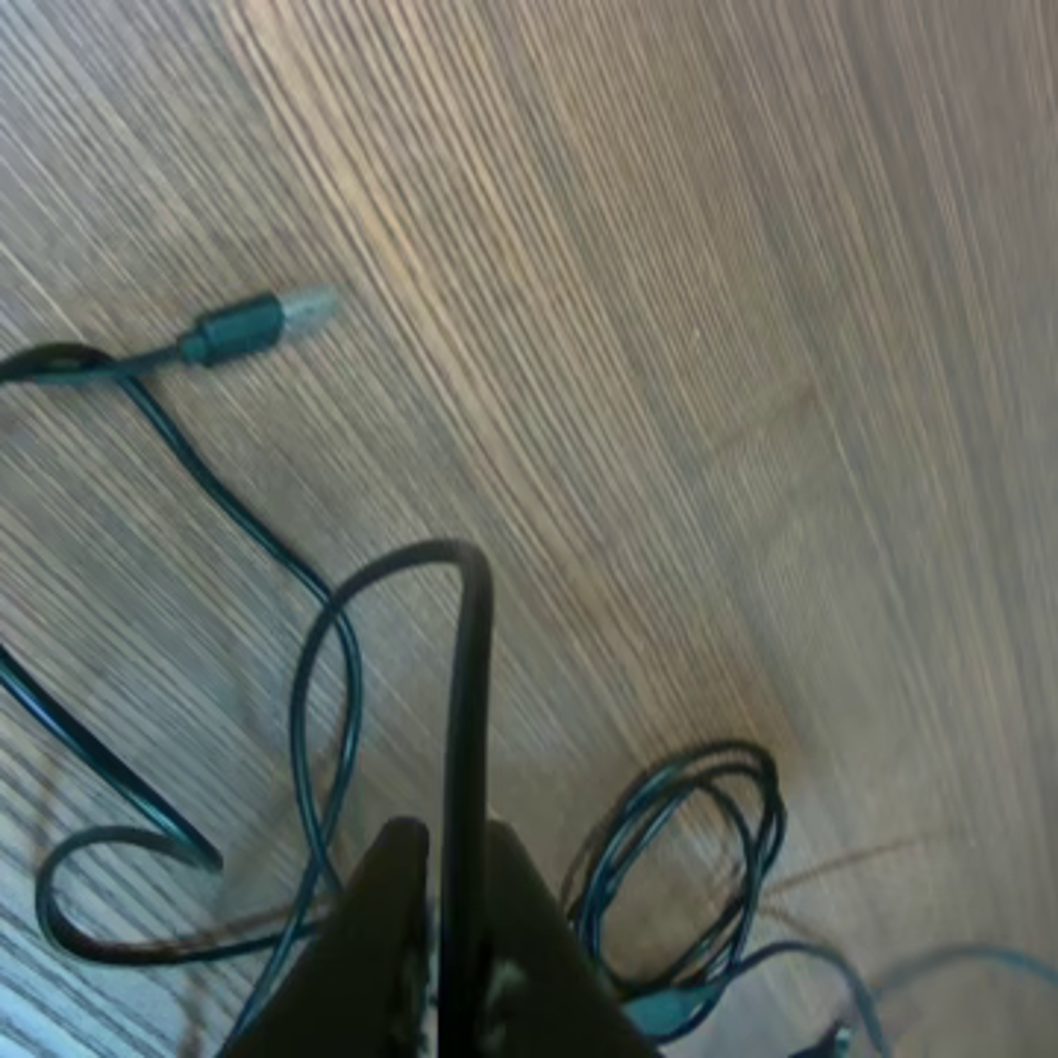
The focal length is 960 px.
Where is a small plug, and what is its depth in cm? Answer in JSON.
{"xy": [233, 333], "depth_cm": 19.3}
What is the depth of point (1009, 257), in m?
0.301
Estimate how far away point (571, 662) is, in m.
0.275
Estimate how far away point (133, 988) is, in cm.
24.6
